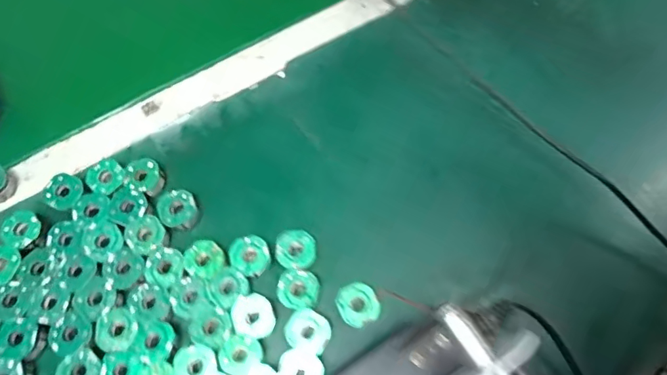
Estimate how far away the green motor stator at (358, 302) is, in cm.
38.0
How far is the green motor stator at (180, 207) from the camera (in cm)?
41.0
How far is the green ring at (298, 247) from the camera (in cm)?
39.6
